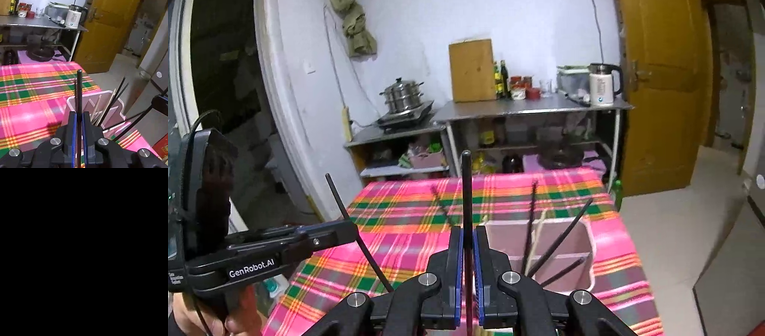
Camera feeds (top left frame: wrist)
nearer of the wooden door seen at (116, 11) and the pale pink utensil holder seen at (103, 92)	pale pink utensil holder
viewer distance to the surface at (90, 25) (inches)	58.1
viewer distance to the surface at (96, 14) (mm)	1416
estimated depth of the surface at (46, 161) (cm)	6.2
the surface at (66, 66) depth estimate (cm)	69.0
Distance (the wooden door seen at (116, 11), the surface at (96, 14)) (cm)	34.0
